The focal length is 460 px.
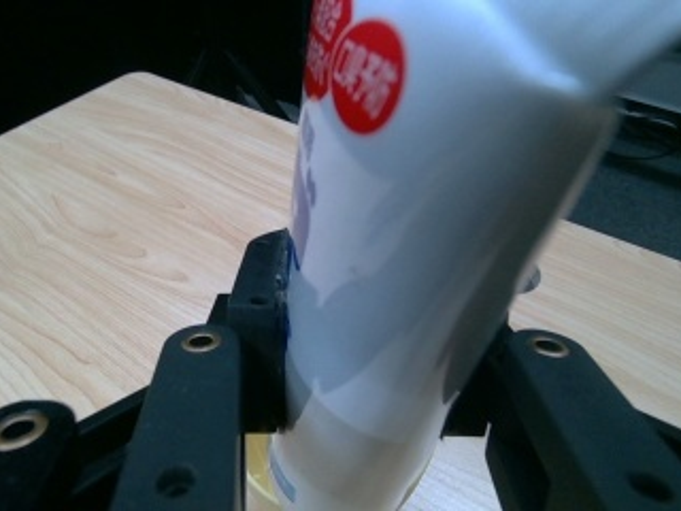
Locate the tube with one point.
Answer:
(424, 213)

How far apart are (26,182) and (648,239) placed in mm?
1534

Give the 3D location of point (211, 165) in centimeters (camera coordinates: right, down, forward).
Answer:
(-13.3, -9.3, 47.0)

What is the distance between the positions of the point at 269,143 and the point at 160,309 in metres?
0.23

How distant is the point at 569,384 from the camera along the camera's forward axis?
0.07 meters

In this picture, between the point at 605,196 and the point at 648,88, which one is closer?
the point at 648,88

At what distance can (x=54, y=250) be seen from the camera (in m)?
0.38

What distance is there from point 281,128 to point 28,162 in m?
0.27

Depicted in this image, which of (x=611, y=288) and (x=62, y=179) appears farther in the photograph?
(x=62, y=179)

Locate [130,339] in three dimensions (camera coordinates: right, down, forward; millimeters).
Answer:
(-150, 60, 322)

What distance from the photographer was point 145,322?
33.3 centimetres

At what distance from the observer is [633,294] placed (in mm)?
362

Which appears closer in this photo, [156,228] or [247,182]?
[156,228]

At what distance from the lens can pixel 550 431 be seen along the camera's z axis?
0.06m

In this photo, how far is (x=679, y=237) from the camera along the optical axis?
1404 millimetres

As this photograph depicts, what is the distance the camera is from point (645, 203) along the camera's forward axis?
1.50m

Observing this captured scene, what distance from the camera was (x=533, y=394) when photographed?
0.213ft

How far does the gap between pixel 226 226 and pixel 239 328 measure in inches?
13.45
